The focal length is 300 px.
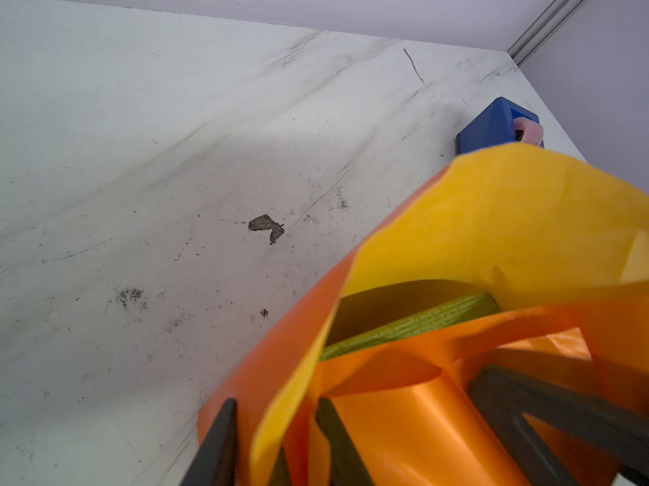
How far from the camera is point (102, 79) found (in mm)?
256

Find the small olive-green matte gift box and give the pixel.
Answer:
(415, 321)

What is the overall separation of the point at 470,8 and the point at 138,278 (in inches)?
25.06

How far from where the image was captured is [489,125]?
39.9cm

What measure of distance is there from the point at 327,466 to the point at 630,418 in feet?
0.288

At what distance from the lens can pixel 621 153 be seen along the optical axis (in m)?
0.582

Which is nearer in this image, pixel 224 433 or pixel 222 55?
pixel 224 433

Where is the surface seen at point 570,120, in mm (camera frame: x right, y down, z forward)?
(442, -210, 631)

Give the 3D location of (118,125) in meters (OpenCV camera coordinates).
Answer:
(-0.185, -0.099, 0.245)

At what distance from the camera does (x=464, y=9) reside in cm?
54.1

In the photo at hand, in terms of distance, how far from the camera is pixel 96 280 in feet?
0.627

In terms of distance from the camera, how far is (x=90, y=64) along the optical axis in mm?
257

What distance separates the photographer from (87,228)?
202 mm

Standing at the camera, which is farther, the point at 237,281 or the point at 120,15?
the point at 120,15

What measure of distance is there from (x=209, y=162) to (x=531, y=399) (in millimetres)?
265

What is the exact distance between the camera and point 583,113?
0.616 meters

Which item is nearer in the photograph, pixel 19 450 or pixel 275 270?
pixel 19 450

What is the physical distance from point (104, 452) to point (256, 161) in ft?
0.793
